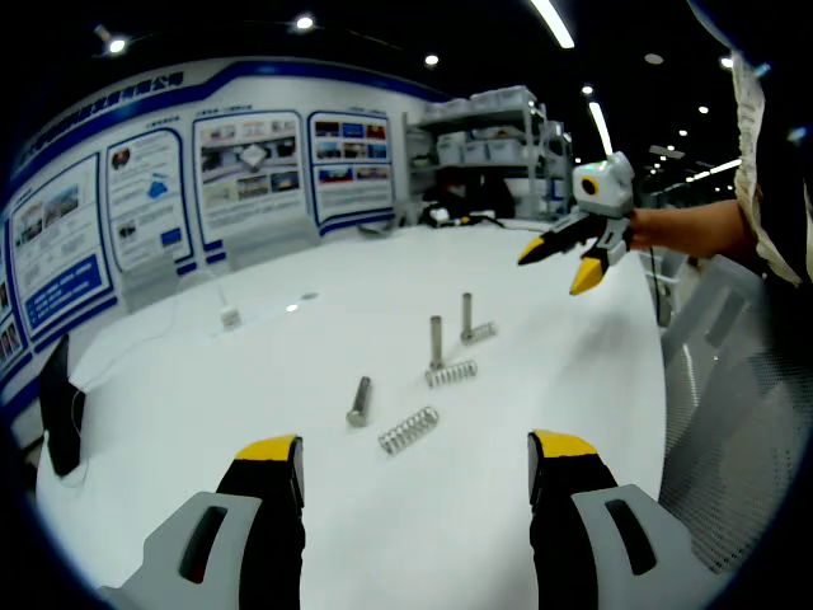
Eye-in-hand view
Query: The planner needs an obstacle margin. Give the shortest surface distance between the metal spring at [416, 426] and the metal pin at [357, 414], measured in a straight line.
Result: Approx. 27 millimeters
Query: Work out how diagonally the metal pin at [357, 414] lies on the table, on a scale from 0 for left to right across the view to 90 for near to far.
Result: Approx. 75°
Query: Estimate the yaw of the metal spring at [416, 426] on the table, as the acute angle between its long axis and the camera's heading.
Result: Approx. 51°
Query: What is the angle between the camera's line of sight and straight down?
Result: Approx. 67°
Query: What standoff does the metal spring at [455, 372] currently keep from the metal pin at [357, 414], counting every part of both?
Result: Approx. 55 millimeters
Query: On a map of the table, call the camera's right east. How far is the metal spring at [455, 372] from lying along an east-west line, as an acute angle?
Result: Approx. 17°
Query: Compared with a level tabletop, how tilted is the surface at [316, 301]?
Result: Approx. 0°
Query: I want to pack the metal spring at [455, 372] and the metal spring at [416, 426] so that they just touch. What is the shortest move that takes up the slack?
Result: Approx. 40 millimeters
